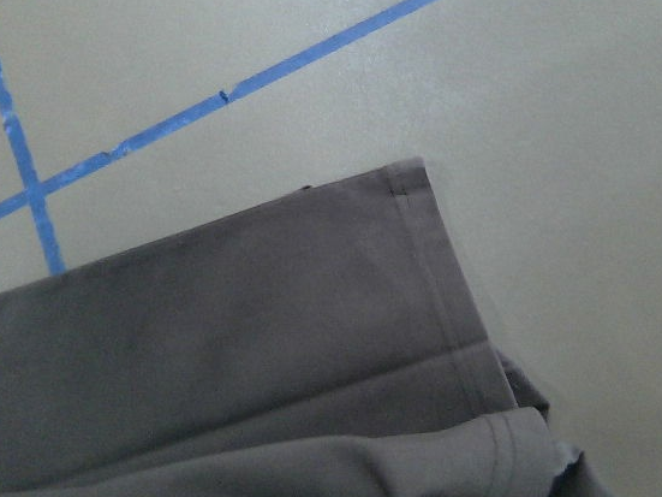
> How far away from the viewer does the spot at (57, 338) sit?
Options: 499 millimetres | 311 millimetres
311 millimetres
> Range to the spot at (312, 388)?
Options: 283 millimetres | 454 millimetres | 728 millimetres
283 millimetres
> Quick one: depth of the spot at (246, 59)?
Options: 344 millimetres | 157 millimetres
344 millimetres
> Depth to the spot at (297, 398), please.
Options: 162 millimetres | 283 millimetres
283 millimetres
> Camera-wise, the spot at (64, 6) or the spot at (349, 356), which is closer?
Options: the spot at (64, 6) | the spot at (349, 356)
the spot at (349, 356)
